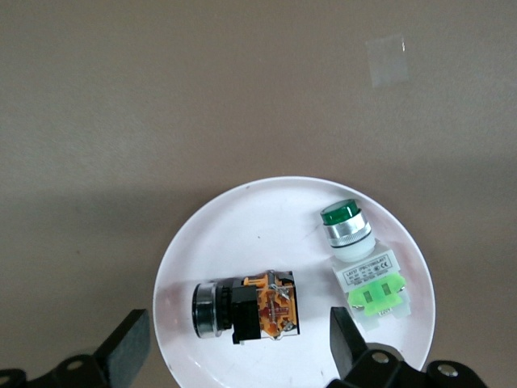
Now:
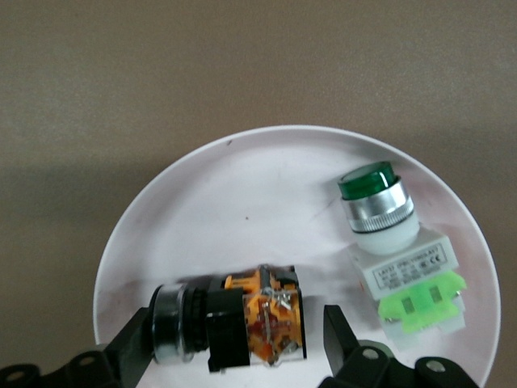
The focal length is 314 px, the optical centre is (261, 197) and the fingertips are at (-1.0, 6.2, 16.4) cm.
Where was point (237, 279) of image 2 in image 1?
[252, 280]
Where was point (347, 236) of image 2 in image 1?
[328, 250]
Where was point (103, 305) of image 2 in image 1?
[160, 297]
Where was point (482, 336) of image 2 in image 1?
[423, 320]
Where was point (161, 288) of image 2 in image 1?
[200, 285]
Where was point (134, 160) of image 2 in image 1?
[180, 195]
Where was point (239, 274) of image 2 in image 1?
[253, 276]
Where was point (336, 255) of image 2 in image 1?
[321, 263]
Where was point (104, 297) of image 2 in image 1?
[160, 292]
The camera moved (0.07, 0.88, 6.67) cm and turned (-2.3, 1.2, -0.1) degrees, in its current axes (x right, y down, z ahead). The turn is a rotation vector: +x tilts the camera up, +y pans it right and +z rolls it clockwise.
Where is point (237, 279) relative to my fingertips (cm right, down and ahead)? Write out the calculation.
Same point in image 1: (252, 280)
Lens distortion: small
Without the rotation = (252, 280) rotated by (2.3, -1.2, 0.1) degrees = (245, 267)
Shift in y = 267 - 279 = -12 px
Pixels from centre = 267 - 197 = 70 px
Depth = (focal length × move down - pixels from centre × move ahead) / shift = (314 × 0.88 - 70 × 6.67) / (-12) = (276.32 - 466.9) / (-12) = -190.58 / (-12) = 15.9 cm
Right of the camera = (x - centre x) × depth / focal length = (237 - 261) × 15.9 / 314 = -1.2 cm
Down from the camera = (y - centre y) × depth / focal length = (279 - 197) × 15.9 / 314 = 4.2 cm
From the fingertips = (right, down, depth) - fingertips = (-1.2, 4.2, 15.9) - (-1.0, 6.2, 16.4) = (-0.2, -2.0, -0.5) cm
If I closed now, would that point be between the fingertips? no
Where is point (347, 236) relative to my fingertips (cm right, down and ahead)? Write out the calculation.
Same point in image 1: (328, 250)
Lens distortion: small
Without the rotation = (328, 250) rotated by (2.3, -1.2, 0.1) degrees = (321, 237)
Shift in x = 321 - 347 = -26 px
Pixels from centre = 321 - 261 = 60 px
Depth = (focal length × move right - pixels from centre × move ahead) / shift = (314 × 0.07 - 60 × 6.67) / (-26) = (21.98 - 400.2) / (-26) = -378.22 / (-26) = 14.5 cm
Right of the camera = (x - centre x) × depth / focal length = (347 - 261) × 14.5 / 314 = 4.0 cm
Down from the camera = (y - centre y) × depth / focal length = (236 - 197) × 14.5 / 314 = 1.8 cm
From the fingertips = (right, down, depth) - fingertips = (4.0, 1.8, 14.5) - (-1.0, 6.2, 16.4) = (5.0, -4.4, -1.9) cm
If I closed now, would that point be between the fingertips? no
